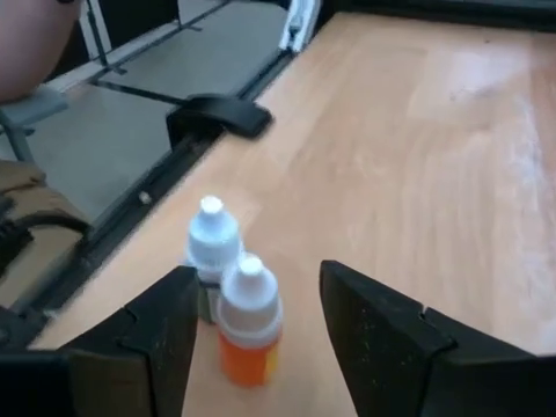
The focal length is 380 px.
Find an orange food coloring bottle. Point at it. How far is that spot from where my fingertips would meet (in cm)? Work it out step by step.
Where the fingertips would meet: at (260, 274), depth ≈ 10.9 cm
Orange food coloring bottle: at (249, 302), depth ≈ 9.0 cm
Forward = object depth − fingertip depth = 9.0 − 10.9 = -1.9 cm
Right of the fingertips ≈ -0.4 cm
Down from the fingertips ≈ 0.4 cm
Distance = √(forward² + right² + down²) = √((-1.9)² + (-0.4)² + 0.4²) = 2.0 cm
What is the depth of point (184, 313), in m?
0.083
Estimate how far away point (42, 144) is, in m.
1.740
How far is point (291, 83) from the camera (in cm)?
26.0
